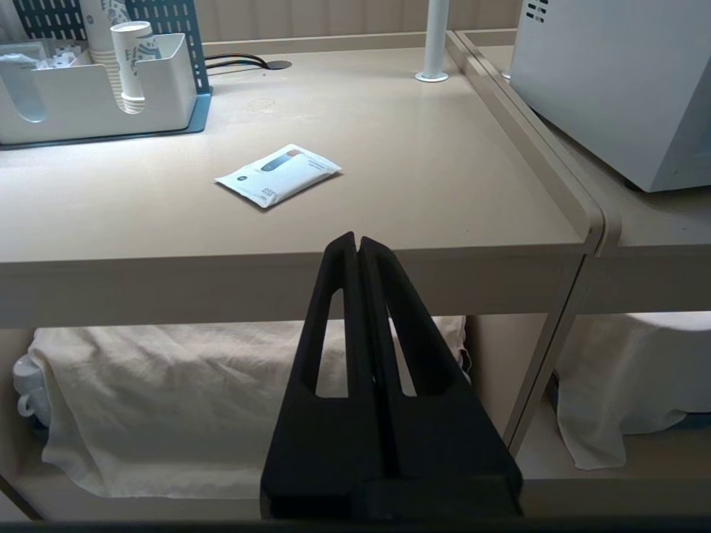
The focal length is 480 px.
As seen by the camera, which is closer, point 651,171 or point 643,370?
point 651,171

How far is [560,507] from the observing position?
0.86m

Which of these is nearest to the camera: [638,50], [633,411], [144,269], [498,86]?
[144,269]

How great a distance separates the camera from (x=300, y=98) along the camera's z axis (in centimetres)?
79.1

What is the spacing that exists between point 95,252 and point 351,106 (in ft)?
1.47

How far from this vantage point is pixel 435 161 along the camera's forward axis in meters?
0.62

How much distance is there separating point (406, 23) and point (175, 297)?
0.78 metres

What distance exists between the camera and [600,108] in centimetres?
58.2

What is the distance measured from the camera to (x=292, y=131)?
27.16 inches

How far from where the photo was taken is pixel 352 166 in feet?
1.99

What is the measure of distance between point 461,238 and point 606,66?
270mm

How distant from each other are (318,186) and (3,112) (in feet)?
1.52

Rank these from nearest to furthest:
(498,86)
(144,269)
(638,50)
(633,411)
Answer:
(144,269)
(638,50)
(498,86)
(633,411)

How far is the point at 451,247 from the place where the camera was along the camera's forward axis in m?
0.48

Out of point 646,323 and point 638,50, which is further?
point 646,323

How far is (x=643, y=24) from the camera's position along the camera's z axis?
0.50 metres

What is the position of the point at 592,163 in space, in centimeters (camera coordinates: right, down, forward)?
(28.2, -12.3, 60.8)

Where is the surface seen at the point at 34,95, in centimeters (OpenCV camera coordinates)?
(-43.6, -23.2, 62.9)

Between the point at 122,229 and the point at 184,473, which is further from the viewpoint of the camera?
the point at 184,473

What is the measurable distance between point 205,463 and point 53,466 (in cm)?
26.9

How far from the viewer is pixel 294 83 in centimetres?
84.9

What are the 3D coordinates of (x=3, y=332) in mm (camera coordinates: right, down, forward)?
(-583, 110, 757)

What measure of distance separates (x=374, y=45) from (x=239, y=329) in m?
0.63
